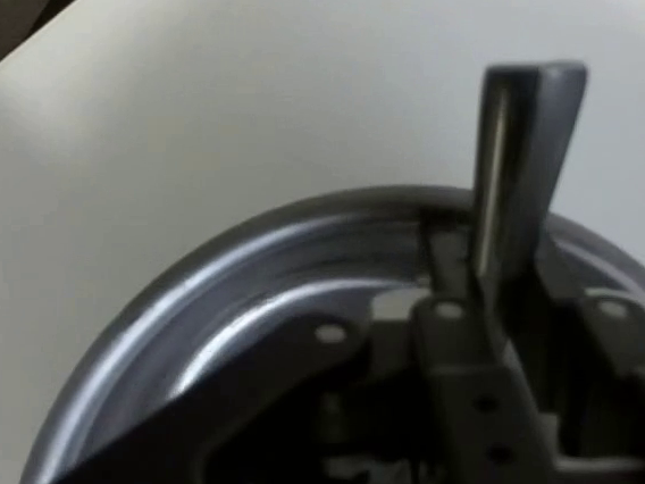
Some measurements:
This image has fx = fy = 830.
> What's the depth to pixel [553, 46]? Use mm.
Around 259 mm.
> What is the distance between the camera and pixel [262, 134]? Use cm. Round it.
Around 25 cm.
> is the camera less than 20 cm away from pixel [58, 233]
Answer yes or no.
No.
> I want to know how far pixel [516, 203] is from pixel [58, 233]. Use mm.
Around 151 mm.
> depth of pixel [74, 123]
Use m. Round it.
Around 0.25 m.
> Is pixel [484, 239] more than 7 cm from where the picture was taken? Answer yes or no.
Yes.
